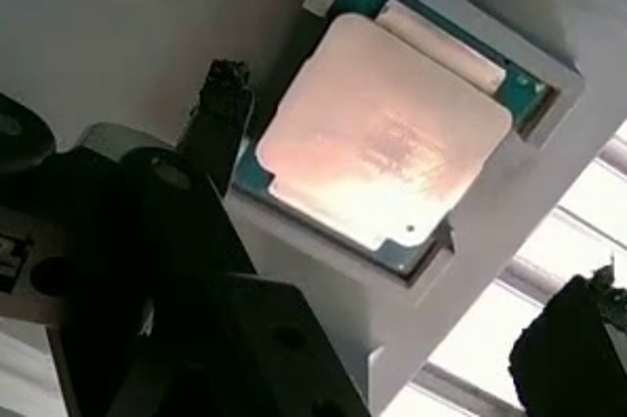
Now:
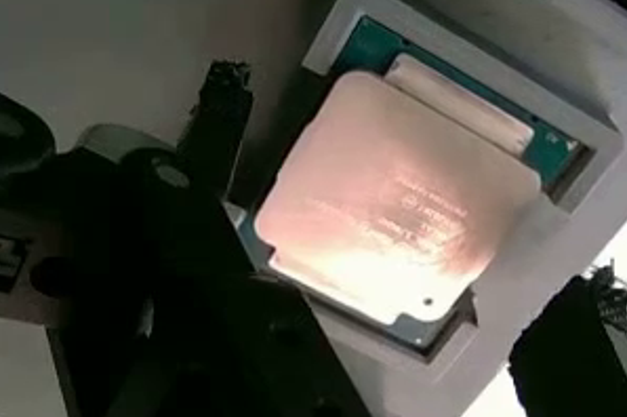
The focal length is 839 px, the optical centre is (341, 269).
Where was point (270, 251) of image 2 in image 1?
[269, 178]
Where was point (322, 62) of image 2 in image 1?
[321, 4]
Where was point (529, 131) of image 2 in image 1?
[501, 73]
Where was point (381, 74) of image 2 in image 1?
[373, 17]
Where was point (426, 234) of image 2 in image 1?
[409, 165]
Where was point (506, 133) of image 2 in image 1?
[481, 74]
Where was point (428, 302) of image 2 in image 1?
[410, 228]
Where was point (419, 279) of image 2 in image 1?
[403, 205]
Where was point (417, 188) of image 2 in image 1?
[402, 122]
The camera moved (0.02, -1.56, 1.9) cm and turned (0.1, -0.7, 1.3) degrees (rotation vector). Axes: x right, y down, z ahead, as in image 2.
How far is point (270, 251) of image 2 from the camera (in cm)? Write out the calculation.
In image 1: (269, 178)
Lens distortion: small
With the camera's turn undone = (269, 178) rotated by (-0.1, 0.7, -1.3) degrees = (277, 181)
Disparity in y = 181 - 251 = -70 px
Pixels from centre = 181 - 269 = -88 px
Depth = (focal length · move down - pixels from centre · move ahead) / disparity = (839 · (-1.56) - (-88) · 1.9) / (-70) = (-1308.84 - (-167.2)) / (-70) = -1141.64 / (-70) = 16.3 cm
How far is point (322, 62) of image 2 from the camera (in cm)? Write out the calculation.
In image 1: (321, 4)
Lens distortion: small
With the camera's turn undone = (321, 4) rotated by (-0.1, 0.7, -1.3) degrees = (325, 6)
Disparity in y = 6 - 62 = -56 px
Pixels from centre = 6 - 269 = -263 px
Depth = (focal length · move down - pixels from centre · move ahead) / disparity = (839 · (-1.56) - (-263) · 1.9) / (-56) = (-1308.84 - (-499.7)) / (-56) = -809.14 / (-56) = 14.4 cm
